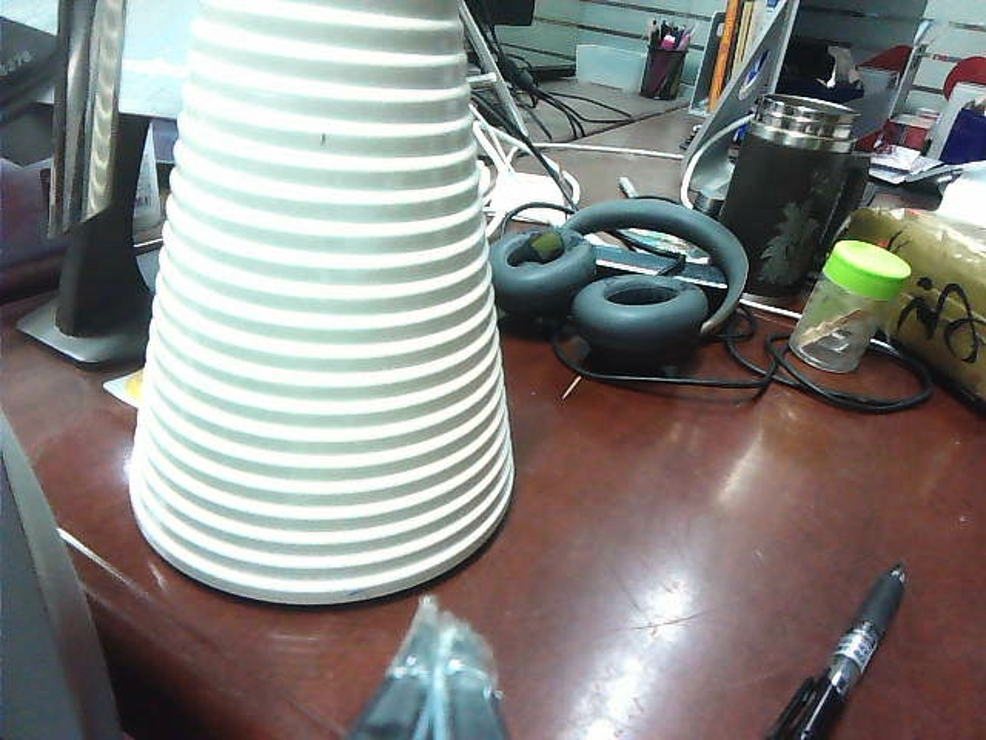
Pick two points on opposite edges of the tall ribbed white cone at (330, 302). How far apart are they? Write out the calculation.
Real span ≈ 12.3 cm
Opposite edges: (154, 302), (493, 302)
Apparent span = 493 − 154 = 339 px
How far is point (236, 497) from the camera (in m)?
0.25
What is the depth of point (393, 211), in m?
0.23
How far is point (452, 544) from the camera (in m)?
0.28
